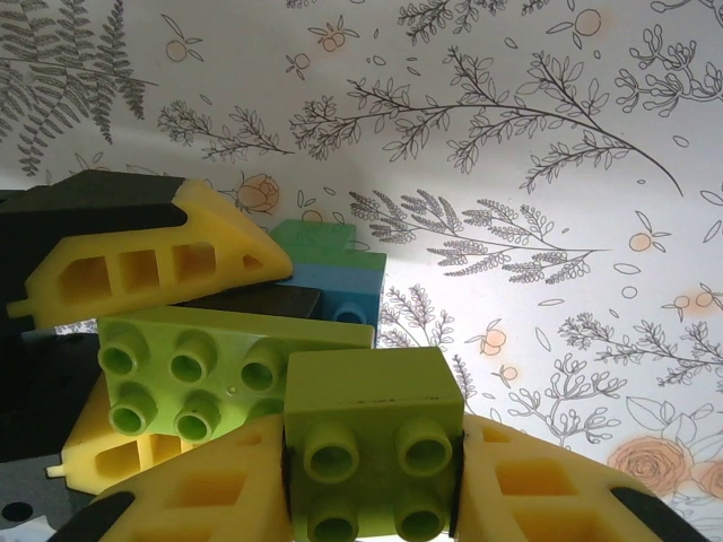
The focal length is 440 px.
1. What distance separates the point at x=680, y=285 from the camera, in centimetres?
~18.9 centimetres
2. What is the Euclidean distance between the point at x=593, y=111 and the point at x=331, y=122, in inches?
~4.1 inches
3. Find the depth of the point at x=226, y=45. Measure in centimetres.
~17.6 centimetres
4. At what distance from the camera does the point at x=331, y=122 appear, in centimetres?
~18.2 centimetres
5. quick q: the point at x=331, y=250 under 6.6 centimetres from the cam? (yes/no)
no
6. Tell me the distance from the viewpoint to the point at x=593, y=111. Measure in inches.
~6.7 inches
